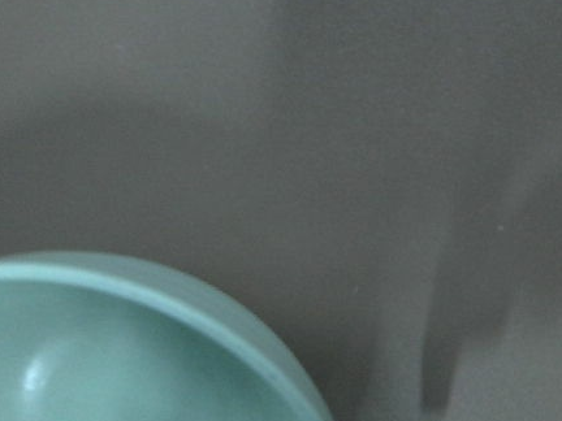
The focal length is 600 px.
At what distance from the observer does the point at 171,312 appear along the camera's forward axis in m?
0.159

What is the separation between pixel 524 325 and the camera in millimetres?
164

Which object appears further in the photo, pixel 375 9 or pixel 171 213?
pixel 171 213

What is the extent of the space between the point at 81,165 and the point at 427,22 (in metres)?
0.101

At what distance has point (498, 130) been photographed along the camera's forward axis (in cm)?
15.3

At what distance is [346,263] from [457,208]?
0.034 metres

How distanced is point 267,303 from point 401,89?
70 millimetres

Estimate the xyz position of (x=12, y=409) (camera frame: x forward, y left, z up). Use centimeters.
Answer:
(18.1, 7.6, -5.6)

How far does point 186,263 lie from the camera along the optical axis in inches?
6.80

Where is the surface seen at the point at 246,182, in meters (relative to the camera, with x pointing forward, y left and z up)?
(0.165, 0.009, 0.008)

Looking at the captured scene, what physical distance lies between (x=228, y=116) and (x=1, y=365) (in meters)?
0.094

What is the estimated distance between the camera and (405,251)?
0.537 ft

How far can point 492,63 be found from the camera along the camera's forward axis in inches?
5.86

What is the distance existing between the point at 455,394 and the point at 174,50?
4.85 inches

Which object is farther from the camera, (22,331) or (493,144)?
(22,331)

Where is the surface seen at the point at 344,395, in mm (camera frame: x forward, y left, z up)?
(176, -18, -53)

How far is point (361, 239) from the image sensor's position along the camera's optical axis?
0.540 ft

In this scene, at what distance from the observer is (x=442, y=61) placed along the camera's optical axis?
15.1 cm

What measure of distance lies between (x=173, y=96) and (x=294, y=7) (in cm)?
4.0

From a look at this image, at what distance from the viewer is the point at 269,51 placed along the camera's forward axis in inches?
6.13
